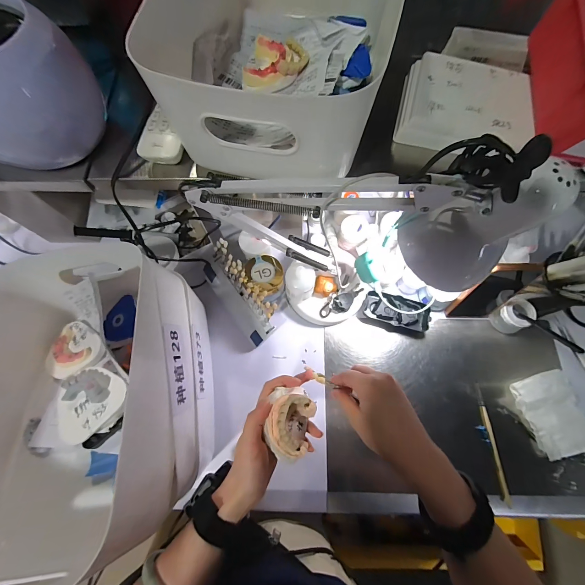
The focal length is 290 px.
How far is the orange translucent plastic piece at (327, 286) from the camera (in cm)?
49.0
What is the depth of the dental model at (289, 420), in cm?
31.5
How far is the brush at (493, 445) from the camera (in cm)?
44.4
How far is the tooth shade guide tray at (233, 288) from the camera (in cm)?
48.9
